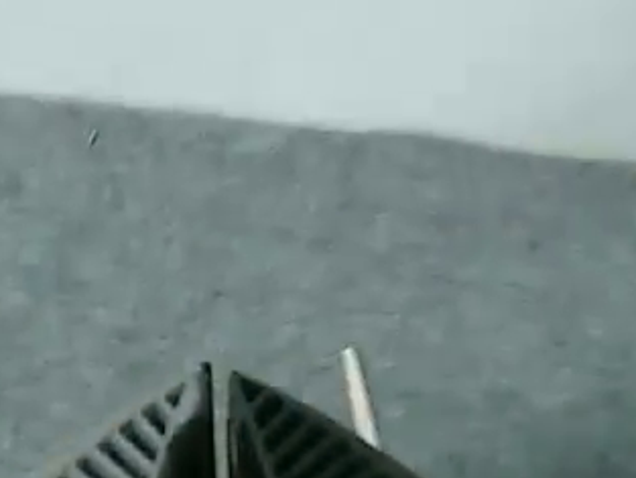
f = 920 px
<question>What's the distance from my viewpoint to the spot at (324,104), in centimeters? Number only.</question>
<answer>40.2</answer>
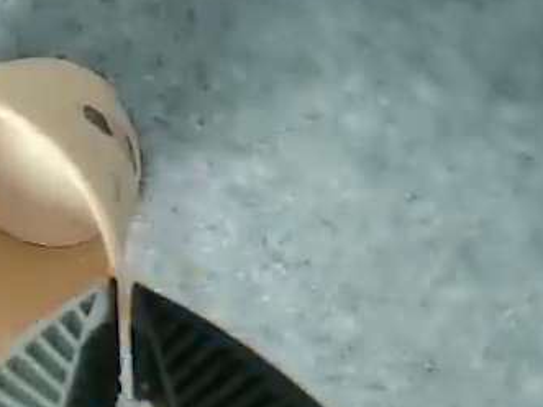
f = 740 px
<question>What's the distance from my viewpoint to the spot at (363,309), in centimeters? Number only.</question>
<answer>21.8</answer>
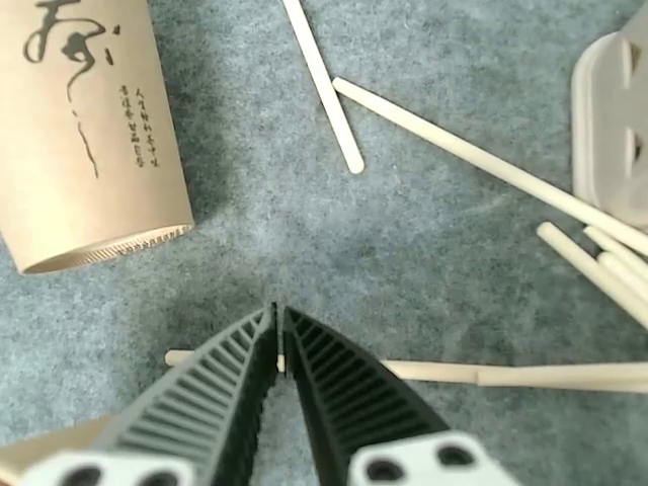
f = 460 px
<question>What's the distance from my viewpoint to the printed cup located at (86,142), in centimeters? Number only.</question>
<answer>11.3</answer>
